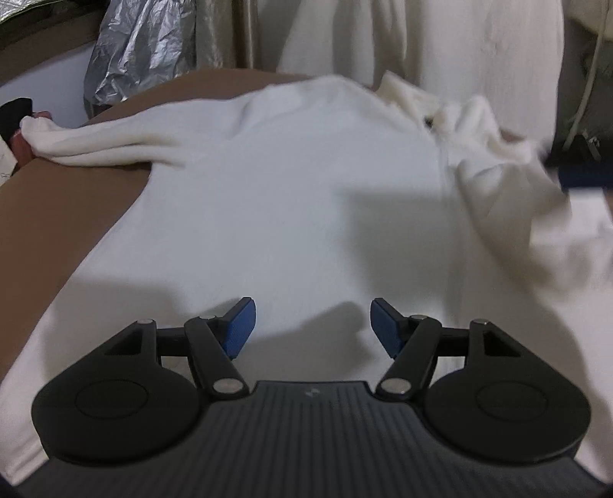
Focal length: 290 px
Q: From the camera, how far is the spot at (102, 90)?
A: 54.6 centimetres
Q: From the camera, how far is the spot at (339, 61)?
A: 62.8 centimetres
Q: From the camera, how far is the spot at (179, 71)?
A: 74.9 centimetres
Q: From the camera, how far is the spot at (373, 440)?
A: 4.7 centimetres
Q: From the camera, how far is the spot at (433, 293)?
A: 18.2 centimetres
